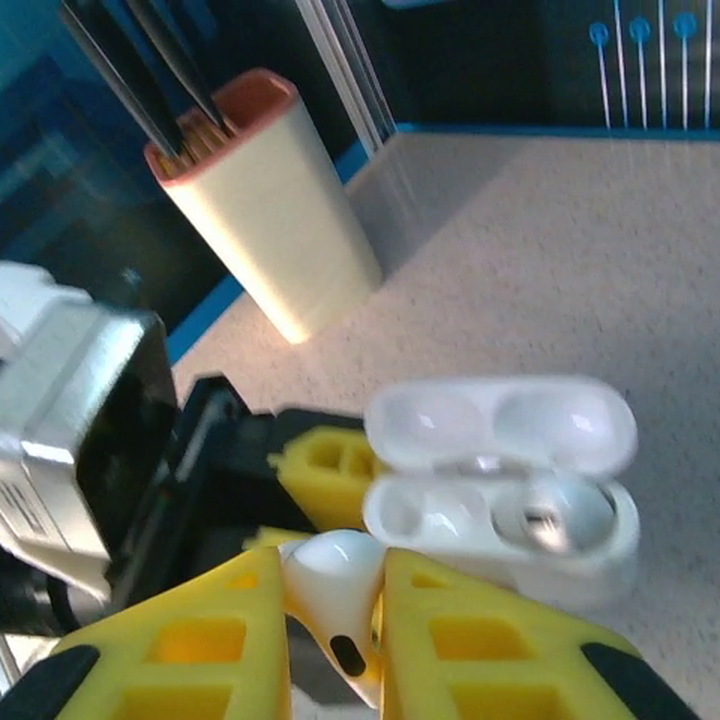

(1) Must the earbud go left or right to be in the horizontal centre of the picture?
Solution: left
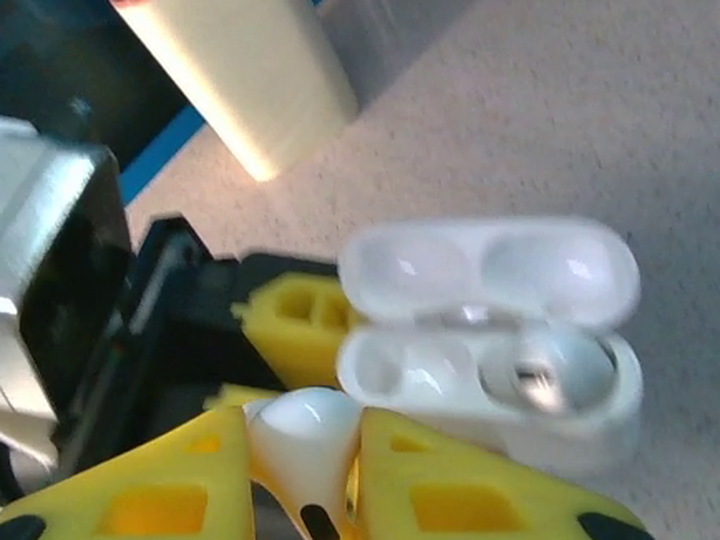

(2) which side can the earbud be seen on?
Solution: right
